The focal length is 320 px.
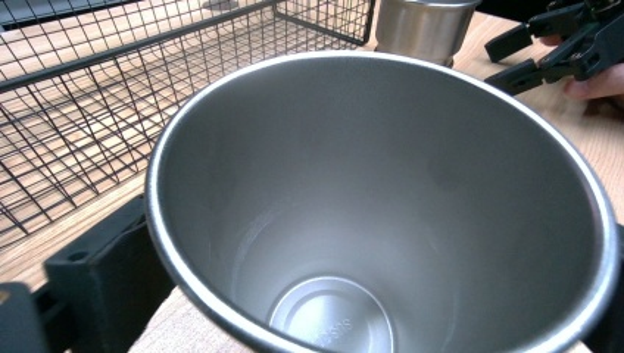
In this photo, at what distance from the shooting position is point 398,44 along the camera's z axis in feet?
0.811

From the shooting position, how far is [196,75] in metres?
0.298

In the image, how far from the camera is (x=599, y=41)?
0.770 ft

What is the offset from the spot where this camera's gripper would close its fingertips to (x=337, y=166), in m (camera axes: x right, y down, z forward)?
(-0.001, -0.011, -0.004)

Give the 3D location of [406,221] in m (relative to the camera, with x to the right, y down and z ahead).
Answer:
(0.032, 0.015, 0.110)

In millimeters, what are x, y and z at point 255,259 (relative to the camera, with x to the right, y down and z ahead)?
(-18, 26, 100)

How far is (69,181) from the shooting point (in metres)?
0.200

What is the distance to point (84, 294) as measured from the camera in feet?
0.183

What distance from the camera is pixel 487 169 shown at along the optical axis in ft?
0.276

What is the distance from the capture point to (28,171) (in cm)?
18.7

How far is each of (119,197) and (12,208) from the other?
2.25 inches

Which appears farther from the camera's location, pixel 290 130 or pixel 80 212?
pixel 80 212

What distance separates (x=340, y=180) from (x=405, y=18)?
0.178 m

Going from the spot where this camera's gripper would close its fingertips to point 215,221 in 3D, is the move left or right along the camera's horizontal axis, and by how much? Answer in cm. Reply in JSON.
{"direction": "left", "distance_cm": 3.5}

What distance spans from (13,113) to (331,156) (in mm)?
279

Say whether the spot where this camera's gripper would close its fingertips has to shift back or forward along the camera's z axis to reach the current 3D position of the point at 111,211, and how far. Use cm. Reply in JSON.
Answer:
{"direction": "forward", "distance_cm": 7.4}

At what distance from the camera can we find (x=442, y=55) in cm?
24.8

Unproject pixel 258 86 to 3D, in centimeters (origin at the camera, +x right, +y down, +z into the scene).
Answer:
(-1.3, -2.2, 7.6)

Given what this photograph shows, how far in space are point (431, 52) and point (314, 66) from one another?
199 millimetres

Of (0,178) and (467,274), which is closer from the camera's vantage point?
(467,274)

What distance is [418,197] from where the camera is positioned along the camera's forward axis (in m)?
0.104

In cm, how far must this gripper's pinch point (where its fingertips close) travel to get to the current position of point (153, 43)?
13.3

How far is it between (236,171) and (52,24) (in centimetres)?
43.9

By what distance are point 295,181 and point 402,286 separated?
0.054m

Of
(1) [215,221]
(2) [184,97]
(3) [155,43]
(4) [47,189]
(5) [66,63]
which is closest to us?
(1) [215,221]

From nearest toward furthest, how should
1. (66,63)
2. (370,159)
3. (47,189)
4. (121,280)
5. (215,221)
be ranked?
1. (121,280)
2. (215,221)
3. (370,159)
4. (66,63)
5. (47,189)

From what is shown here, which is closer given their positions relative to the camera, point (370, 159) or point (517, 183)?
point (517, 183)
